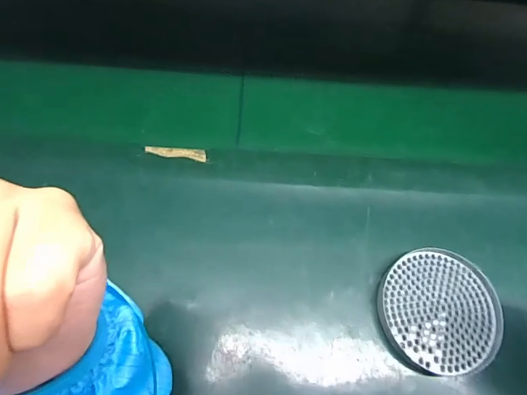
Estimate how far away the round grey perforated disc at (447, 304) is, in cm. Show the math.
Edge pixels: (439, 248), (439, 377)
Physical size ~ 12.6 cm
Apparent size = 377 - 248 = 129 px
Focal length ~ 400 px
Depth = focal length * physical size / apparent size = 400 * 12.6 / 129 = 39.1 cm
